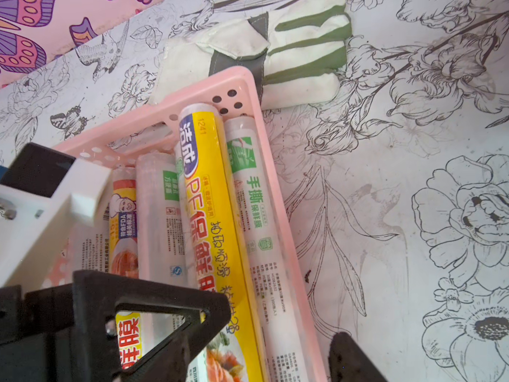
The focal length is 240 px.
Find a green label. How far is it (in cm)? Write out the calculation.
Location: (241, 155)
Opposite edges: (237, 138), (244, 168)
Size in pixels = √((244 - 237)² + (168 - 138)²) = 31 px
Physical size ≈ 2.9 cm
Depth = focal length · physical size / size in pixels = 240 · 2.9 / 31 = 22.5 cm
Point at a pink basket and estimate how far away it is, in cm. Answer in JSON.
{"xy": [229, 91], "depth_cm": 21.6}
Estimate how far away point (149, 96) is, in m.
0.344
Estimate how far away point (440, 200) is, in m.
0.212
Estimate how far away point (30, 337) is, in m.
0.086
